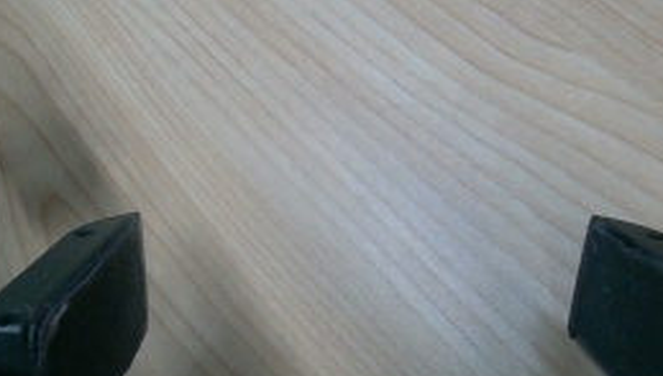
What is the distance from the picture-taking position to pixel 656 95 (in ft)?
0.455

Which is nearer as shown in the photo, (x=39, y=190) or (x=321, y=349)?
(x=321, y=349)

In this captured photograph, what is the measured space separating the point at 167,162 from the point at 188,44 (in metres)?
0.044

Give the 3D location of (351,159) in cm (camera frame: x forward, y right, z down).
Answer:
(13.6, 0.5, -0.7)

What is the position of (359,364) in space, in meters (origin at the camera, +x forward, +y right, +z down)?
(0.107, 0.005, 0.035)

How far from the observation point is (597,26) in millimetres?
154

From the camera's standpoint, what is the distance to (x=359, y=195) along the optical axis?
0.130 metres

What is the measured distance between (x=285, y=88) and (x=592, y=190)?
3.13 inches

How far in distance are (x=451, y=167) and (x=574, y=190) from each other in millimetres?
27

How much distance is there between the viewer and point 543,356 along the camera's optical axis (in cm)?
10.5

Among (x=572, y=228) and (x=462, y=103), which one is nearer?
(x=572, y=228)

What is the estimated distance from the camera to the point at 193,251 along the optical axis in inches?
4.91

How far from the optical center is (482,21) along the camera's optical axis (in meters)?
0.159

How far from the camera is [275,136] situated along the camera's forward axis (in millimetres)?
142

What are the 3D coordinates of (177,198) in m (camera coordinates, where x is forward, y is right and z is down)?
(0.134, -0.037, 0.003)

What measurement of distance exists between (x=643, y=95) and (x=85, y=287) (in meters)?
0.133

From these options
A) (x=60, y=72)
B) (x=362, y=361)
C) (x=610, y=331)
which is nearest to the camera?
(x=610, y=331)

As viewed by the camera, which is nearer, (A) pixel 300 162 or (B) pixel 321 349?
(B) pixel 321 349

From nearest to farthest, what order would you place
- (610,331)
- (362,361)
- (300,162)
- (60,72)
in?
(610,331) → (362,361) → (300,162) → (60,72)

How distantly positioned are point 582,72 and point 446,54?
0.034m

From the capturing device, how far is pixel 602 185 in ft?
0.412

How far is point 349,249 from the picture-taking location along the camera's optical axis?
12.2 centimetres
